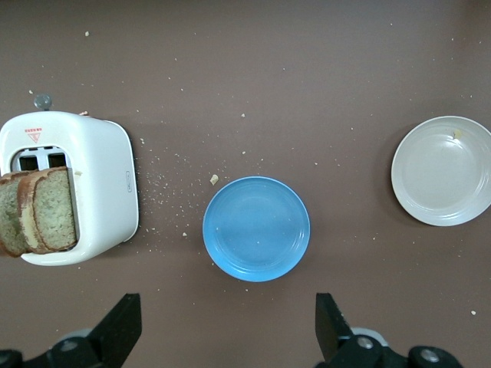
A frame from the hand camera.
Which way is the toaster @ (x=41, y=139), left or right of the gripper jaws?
left
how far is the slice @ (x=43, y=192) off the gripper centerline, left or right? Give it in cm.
24.7 cm left
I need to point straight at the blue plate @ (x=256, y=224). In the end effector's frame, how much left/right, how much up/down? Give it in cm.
2.6 cm right, then 4.3 cm down
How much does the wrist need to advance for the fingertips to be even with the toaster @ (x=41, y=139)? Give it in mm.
254 mm
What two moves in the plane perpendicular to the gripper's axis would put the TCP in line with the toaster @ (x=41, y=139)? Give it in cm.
27.6 cm left, then 10.6 cm up
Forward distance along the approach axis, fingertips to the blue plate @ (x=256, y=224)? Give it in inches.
15.7 in
